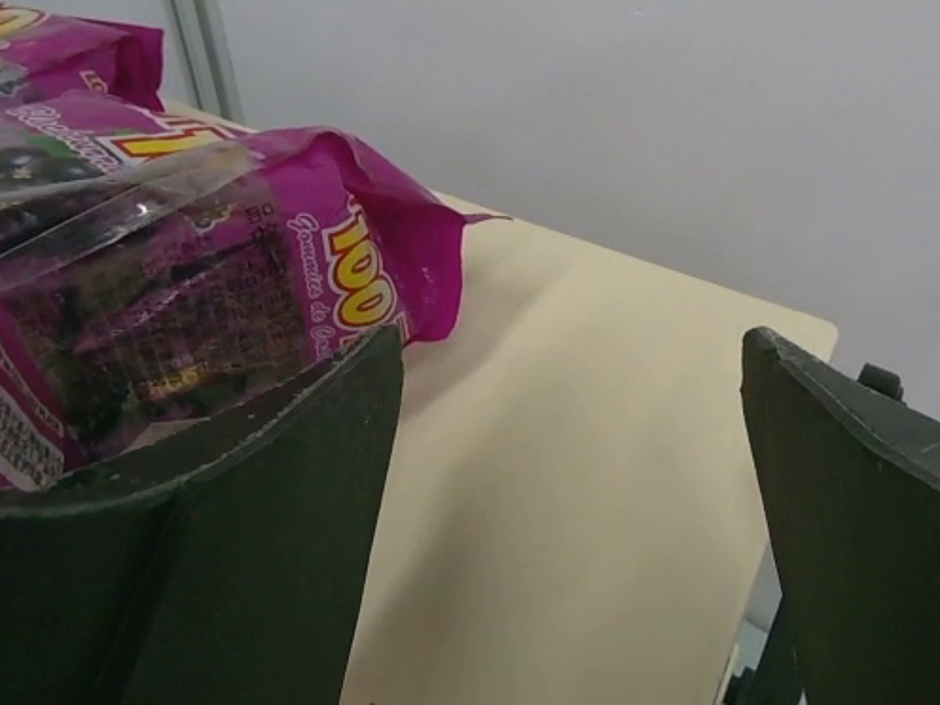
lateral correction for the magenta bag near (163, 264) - Left
